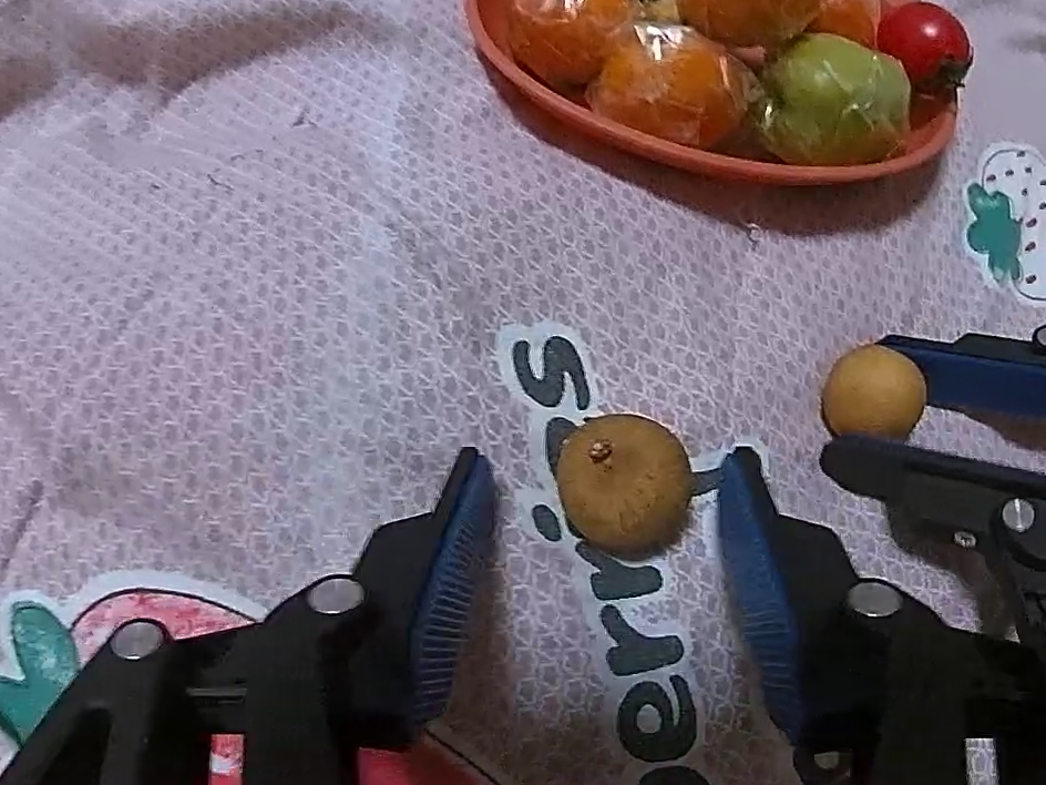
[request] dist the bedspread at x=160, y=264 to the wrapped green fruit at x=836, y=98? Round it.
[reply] Around 17 cm
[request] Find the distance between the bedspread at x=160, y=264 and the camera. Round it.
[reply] Around 13 cm
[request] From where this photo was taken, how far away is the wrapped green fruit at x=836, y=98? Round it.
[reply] Around 16 cm
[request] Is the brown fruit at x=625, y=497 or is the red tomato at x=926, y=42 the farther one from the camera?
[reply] The red tomato
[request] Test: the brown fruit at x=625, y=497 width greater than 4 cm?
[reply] No
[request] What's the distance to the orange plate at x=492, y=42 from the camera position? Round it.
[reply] Around 18 cm
